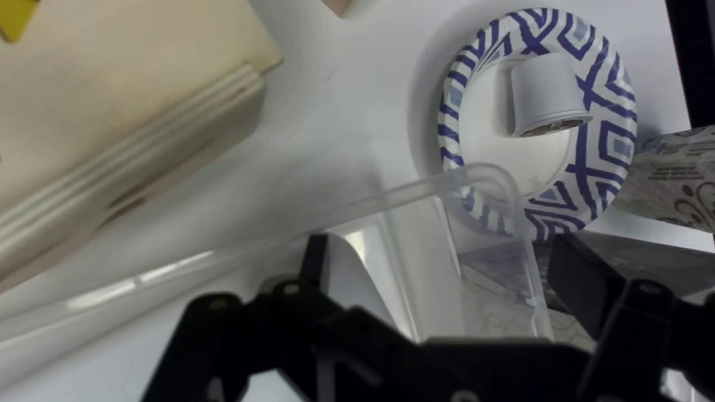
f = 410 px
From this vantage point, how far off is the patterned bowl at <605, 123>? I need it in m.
0.298

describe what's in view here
A black gripper is at a clear plastic container on a white surface, with a blue-and-white patterned paper plate or bowl holding a small white cup-like item, a cream-colored boxy object and some patterned packaging nearby.

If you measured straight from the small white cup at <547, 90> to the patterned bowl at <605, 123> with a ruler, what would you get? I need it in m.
0.067

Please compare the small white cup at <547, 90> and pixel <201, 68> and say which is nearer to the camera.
pixel <201, 68>

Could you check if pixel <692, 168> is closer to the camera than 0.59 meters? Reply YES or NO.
YES

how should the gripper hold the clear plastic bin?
firmly by the rim, keep it level

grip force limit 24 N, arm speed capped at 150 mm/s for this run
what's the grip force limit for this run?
24 N

